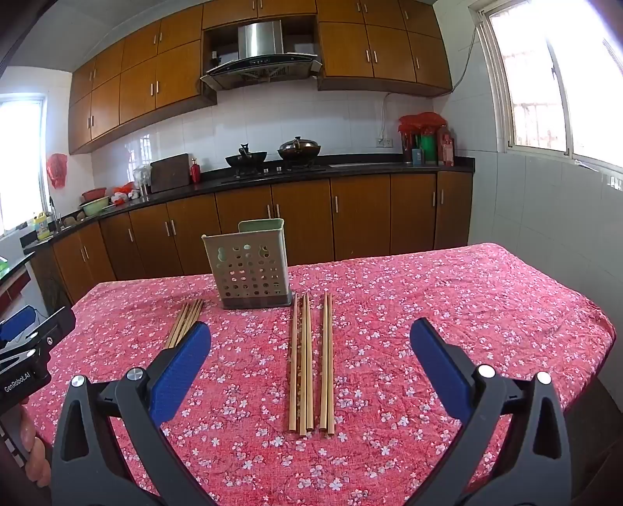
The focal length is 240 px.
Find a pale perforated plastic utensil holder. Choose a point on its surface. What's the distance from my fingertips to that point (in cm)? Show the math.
Where the fingertips would meet: pixel (313, 319), depth ≈ 12.9 cm
Pale perforated plastic utensil holder: pixel (247, 260), depth ≈ 38.4 cm
Ahead = object depth - fingertip depth = 38.4 - 12.9 = 25.5 cm
Right of the fingertips ≈ -10.4 cm
Down from the fingertips ≈ -2.4 cm
Distance = √(ahead² + right² + down²) = √(25.5² + (-10.4)² + (-2.4)²) = 27.6 cm
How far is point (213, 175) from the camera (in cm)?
194.0
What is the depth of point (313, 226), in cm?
162.0
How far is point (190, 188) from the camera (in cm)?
159.4
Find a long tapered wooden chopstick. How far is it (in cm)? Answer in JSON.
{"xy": [303, 313], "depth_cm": 39.0}
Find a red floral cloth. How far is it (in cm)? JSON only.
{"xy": [511, 317], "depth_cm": 29.8}
